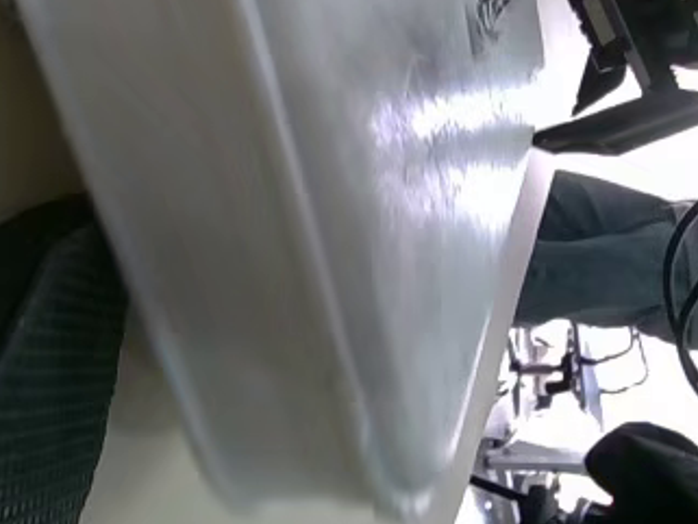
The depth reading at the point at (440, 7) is 12 cm.
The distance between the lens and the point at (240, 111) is 7 cm.
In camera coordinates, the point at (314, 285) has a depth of 8 cm.
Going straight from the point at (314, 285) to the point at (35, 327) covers 2 cm.
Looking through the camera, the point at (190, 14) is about 7 cm away.
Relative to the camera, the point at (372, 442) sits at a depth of 9 cm.
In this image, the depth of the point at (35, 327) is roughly 7 cm.
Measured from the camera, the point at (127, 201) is 8 cm away.
